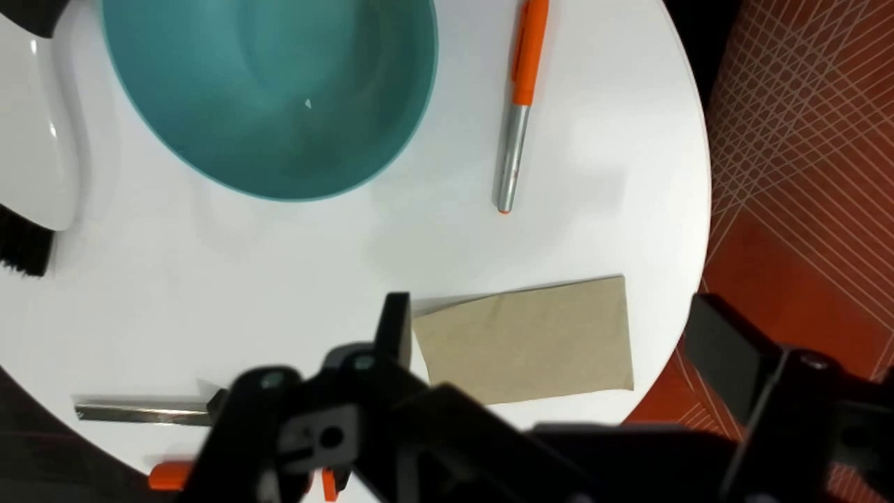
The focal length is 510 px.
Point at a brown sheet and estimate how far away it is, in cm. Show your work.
Pixel: (534, 342)
Opposite edges: (422, 354), (629, 332)
Apparent size = √((629 - 422)² + (354 - 332)²) = 208 px
True size ≈ 16.9 cm
Depth = focal length · true size / apparent size = 510 · 16.9 / 208 = 41.4 cm
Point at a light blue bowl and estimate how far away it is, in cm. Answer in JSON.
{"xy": [272, 133], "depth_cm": 32.3}
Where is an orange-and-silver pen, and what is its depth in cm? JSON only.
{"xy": [521, 105], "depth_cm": 32.7}
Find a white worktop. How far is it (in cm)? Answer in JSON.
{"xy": [293, 279], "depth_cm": 40.0}
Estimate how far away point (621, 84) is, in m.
0.33
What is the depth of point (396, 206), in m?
0.37
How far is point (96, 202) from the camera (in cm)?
37.1
